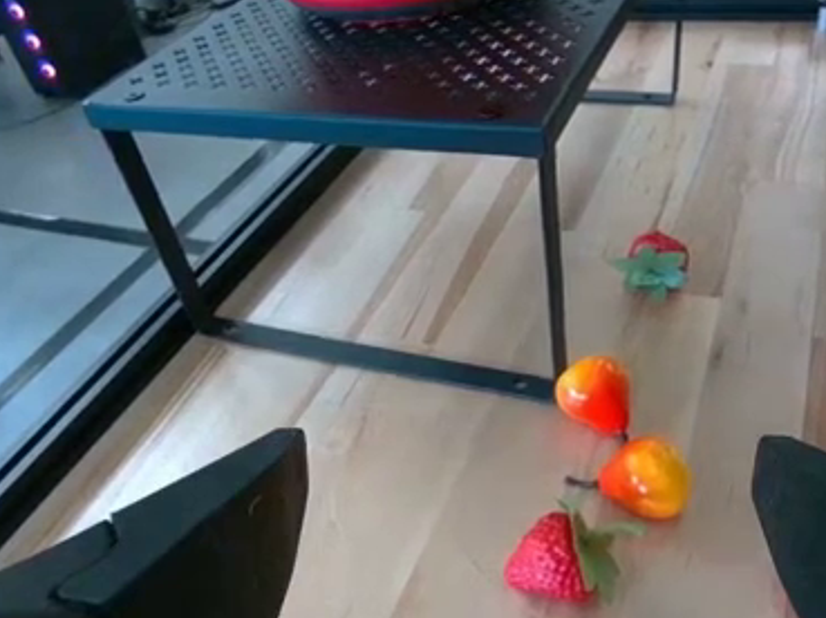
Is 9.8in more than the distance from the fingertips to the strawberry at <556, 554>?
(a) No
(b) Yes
(b)
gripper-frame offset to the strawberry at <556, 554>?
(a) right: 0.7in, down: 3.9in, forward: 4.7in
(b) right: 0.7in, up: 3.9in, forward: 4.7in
(a)
